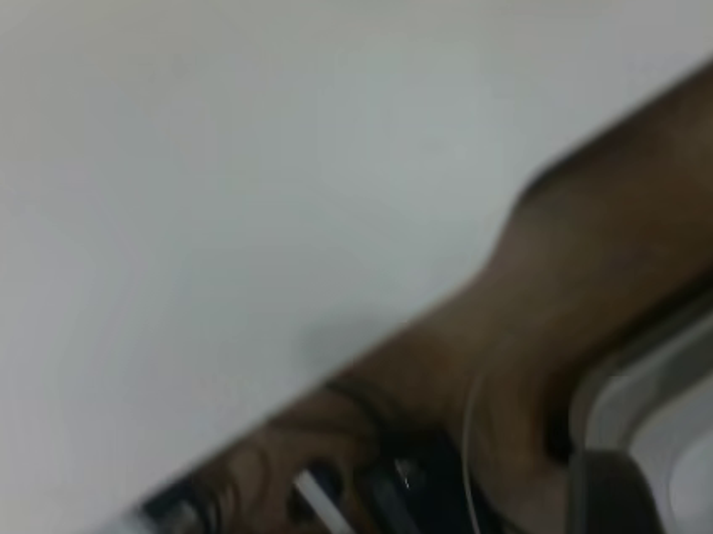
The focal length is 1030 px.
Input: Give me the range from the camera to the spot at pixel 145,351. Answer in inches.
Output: 18.5 in.
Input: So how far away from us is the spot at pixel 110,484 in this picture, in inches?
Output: 18.5 in.
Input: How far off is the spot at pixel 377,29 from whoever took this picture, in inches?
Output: 18.2 in.
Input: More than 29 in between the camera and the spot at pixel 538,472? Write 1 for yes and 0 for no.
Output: 1
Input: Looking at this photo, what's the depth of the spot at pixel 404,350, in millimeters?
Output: 1361 mm.
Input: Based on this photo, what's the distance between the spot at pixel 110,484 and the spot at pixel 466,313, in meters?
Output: 0.924 m.
